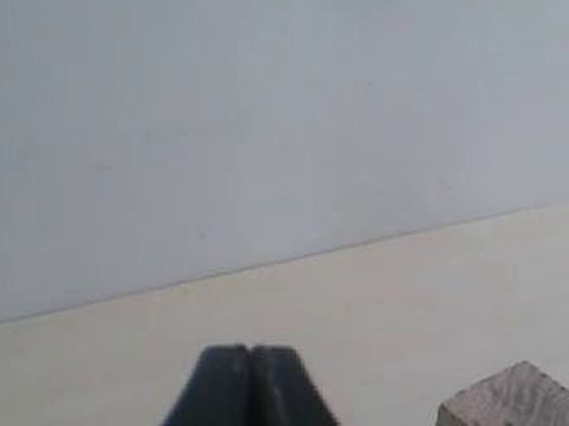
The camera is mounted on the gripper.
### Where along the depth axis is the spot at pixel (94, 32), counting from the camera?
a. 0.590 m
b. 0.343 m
a

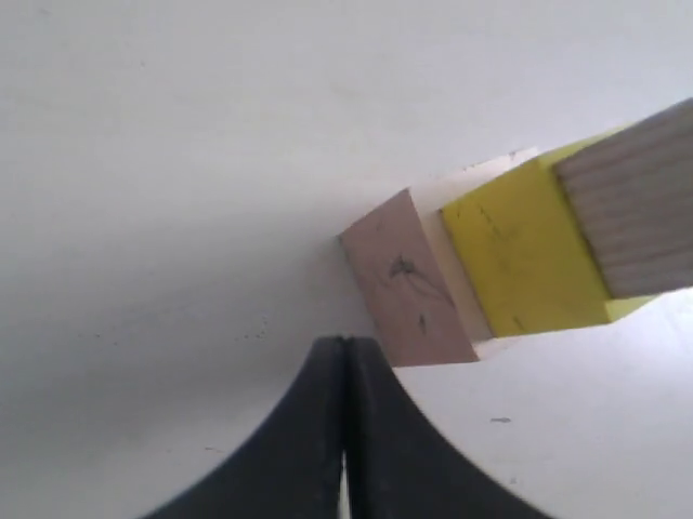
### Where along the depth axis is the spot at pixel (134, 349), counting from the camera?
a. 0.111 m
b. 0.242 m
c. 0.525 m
b

